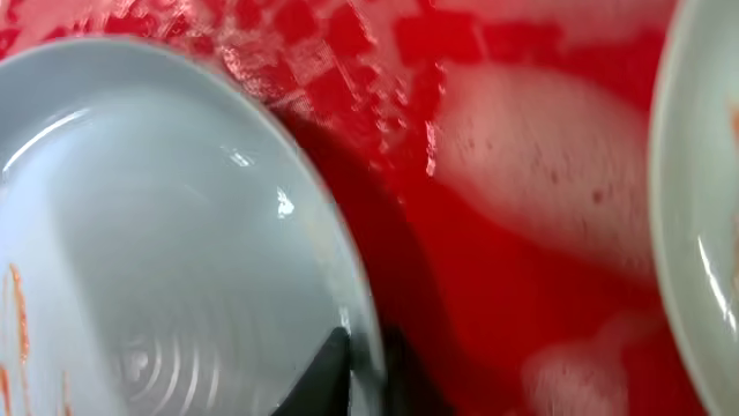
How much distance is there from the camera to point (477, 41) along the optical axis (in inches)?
3.69

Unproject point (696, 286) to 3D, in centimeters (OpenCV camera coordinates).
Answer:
(6.9, 1.6, 7.7)

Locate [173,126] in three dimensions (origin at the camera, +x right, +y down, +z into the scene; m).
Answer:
(-0.055, -0.023, 0.107)

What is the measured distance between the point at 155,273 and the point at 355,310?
0.062m

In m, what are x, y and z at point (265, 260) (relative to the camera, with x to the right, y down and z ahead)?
(-0.027, 0.014, 0.100)

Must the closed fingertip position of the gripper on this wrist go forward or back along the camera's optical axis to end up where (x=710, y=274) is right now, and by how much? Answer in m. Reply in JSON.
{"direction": "back", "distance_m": 0.019}

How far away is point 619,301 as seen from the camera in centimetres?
8.3

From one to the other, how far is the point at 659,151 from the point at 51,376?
18.6cm

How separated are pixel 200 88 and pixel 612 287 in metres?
0.115

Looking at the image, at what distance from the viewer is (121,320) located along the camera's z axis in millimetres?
114

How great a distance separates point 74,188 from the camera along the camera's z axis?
0.384ft

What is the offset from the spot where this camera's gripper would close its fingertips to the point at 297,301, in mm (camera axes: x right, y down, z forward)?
(-18, -10, 3)

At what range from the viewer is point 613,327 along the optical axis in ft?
0.274

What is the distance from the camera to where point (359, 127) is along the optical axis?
0.332 feet

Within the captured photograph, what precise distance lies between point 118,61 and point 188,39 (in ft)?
0.072

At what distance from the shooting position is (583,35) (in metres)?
0.087

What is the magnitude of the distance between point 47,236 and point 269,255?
82 millimetres

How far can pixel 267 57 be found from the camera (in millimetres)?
110

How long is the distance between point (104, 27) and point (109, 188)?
0.059 m

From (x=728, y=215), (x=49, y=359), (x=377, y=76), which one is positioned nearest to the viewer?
(x=728, y=215)

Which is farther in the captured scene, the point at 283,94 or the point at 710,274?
the point at 283,94

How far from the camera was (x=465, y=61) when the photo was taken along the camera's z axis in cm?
9.4

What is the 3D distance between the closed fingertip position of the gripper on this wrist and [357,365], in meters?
0.005

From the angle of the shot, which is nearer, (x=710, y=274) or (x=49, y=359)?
(x=710, y=274)

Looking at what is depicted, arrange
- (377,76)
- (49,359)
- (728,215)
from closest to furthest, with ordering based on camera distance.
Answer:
1. (728,215)
2. (377,76)
3. (49,359)

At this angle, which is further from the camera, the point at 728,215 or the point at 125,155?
the point at 125,155

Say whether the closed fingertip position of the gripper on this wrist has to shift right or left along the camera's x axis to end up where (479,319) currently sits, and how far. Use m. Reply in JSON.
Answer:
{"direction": "right", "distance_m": 0.028}
